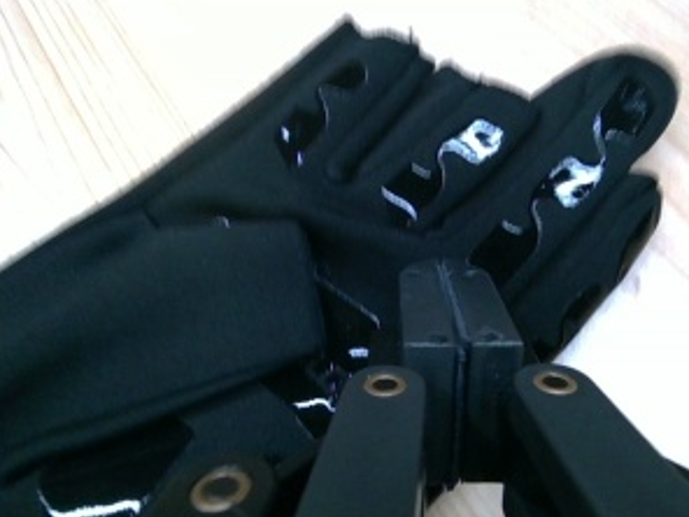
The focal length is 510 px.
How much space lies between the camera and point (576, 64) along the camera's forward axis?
141 mm

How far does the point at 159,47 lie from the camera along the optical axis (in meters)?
0.154

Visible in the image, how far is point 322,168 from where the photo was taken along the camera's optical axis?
0.384 feet

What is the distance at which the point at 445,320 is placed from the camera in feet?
0.260

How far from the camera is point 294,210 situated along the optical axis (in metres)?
0.112

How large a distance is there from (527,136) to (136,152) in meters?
0.101

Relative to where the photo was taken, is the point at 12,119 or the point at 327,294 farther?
the point at 12,119

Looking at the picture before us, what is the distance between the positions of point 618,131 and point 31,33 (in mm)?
165

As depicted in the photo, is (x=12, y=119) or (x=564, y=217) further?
(x=12, y=119)

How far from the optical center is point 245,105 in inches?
5.31

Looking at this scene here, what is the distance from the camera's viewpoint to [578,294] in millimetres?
93

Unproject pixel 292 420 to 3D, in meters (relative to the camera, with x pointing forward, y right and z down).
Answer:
(0.092, -0.009, 0.029)

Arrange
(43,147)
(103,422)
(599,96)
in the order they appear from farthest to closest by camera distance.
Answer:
(43,147) → (599,96) → (103,422)

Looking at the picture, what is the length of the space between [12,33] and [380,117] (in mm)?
116

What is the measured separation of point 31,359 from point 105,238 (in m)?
0.027

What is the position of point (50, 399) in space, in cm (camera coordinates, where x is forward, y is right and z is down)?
(9.6, -5.2, 2.5)

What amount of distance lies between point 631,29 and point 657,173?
0.176 ft

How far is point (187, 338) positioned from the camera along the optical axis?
98mm

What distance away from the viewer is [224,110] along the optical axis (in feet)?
0.460

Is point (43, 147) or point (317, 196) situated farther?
point (43, 147)

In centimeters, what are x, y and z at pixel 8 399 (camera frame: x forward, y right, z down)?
(9.5, -5.9, 2.5)

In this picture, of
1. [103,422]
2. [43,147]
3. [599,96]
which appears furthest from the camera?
[43,147]
